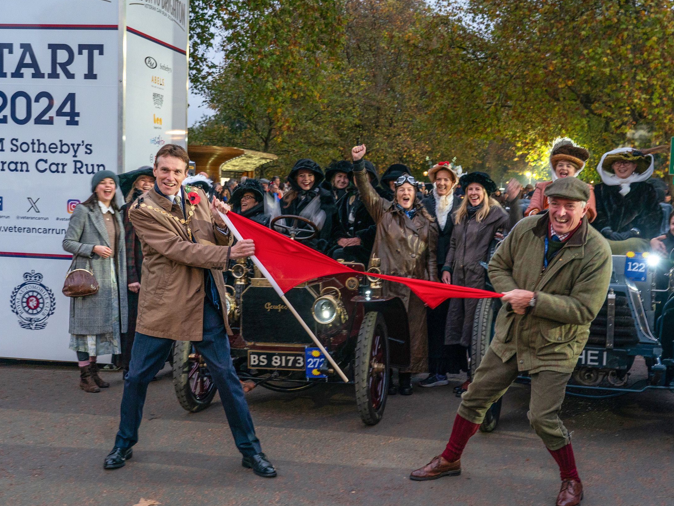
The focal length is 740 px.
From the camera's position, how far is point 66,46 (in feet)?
24.0

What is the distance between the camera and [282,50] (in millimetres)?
16694

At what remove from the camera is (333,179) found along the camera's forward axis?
835 cm

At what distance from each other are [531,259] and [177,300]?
2132 millimetres

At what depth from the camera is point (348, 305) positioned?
238 inches

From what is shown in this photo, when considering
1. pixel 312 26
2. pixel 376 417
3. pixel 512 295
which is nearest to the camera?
pixel 512 295

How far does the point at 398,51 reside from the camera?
33329mm

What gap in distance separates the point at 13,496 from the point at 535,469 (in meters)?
3.18

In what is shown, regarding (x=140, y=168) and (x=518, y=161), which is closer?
(x=140, y=168)

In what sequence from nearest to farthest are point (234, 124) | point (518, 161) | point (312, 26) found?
1. point (312, 26)
2. point (234, 124)
3. point (518, 161)

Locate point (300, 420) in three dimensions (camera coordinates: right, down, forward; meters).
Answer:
(-0.29, 1.33, 5.85)

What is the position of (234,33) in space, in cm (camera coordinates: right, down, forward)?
(-232, -497, 1670)

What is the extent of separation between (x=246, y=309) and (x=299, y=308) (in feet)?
1.39

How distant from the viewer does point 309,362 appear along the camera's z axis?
5.56 metres

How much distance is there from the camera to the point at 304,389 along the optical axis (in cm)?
651

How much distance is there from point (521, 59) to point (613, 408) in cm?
1564

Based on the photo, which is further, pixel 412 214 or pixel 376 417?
pixel 412 214

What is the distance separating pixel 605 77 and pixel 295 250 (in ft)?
56.3

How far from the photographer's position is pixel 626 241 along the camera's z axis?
6.01 metres

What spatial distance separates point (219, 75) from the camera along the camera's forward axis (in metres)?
27.4

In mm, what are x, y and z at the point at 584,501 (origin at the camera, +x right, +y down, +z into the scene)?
(1428, 1436, 4234)

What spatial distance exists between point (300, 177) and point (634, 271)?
3.67 m

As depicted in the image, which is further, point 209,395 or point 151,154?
point 151,154
